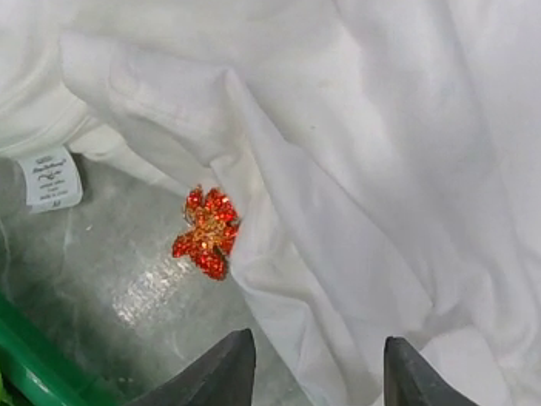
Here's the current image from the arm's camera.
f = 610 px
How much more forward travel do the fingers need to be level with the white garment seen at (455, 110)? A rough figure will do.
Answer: 16 centimeters
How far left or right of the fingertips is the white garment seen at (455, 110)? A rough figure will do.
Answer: Right 6 centimeters
